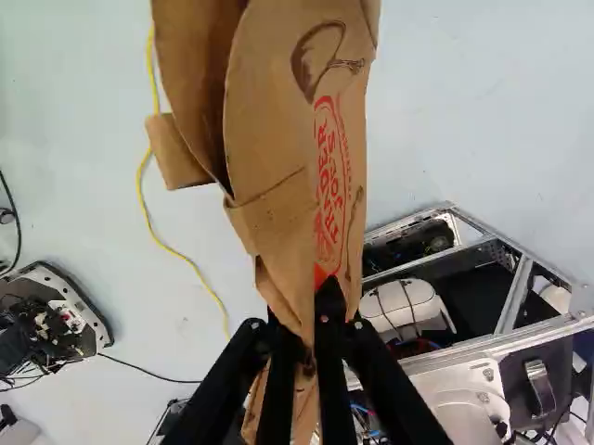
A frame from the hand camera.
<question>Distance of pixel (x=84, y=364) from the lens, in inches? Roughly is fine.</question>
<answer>53 inches</answer>
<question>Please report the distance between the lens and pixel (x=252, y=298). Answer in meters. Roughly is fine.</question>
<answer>1.02 meters</answer>
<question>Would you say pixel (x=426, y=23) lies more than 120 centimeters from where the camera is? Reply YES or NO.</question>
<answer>NO</answer>
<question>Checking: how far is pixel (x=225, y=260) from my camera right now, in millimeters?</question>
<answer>946 millimeters</answer>
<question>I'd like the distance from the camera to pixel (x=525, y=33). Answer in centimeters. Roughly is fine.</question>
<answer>56 centimeters</answer>
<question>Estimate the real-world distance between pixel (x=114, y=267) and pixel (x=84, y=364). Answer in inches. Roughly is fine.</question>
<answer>35 inches</answer>
